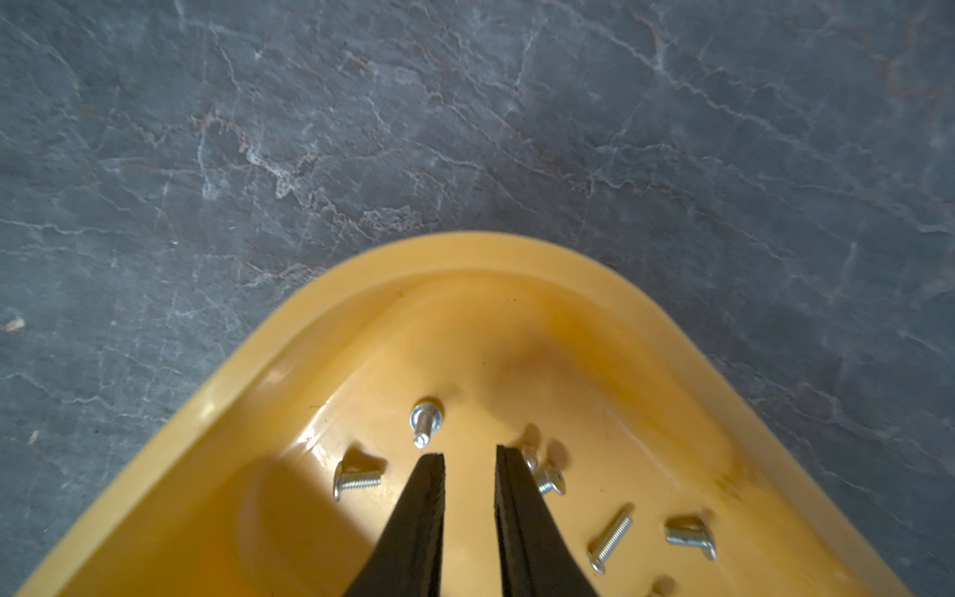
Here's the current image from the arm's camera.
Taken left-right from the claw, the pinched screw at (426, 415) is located 1.7 cm to the left.
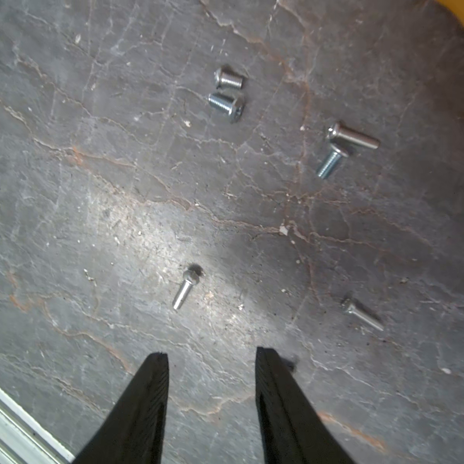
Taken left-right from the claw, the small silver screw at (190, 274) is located 1.3 cm to the left.
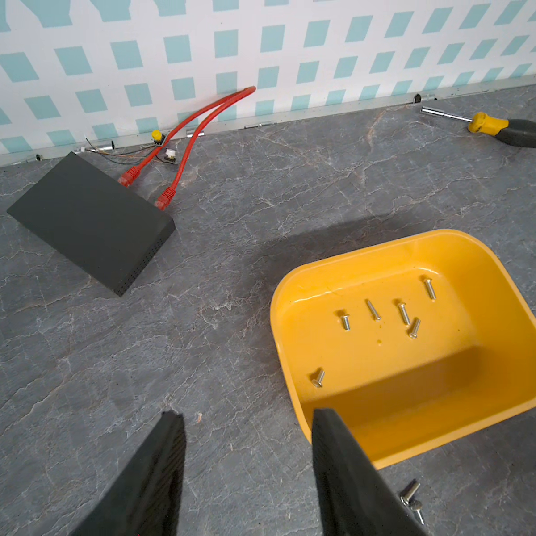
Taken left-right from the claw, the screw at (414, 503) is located 15.5 cm to the right.
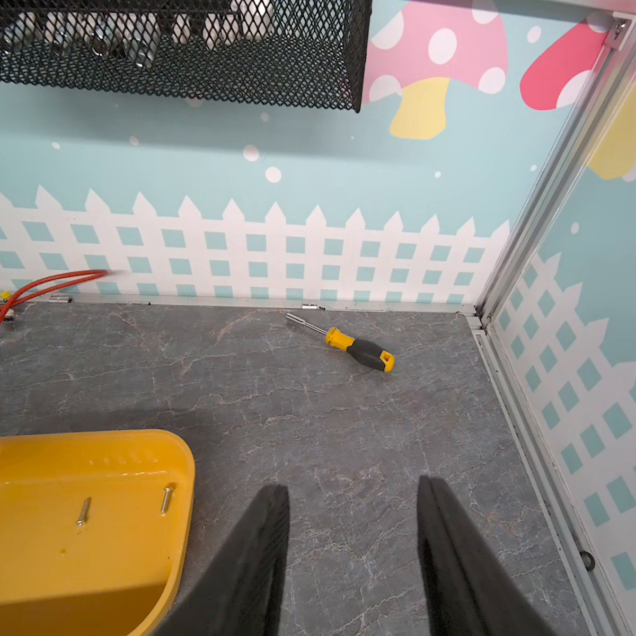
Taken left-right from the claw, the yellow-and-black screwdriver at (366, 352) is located 1.5 cm to the right.
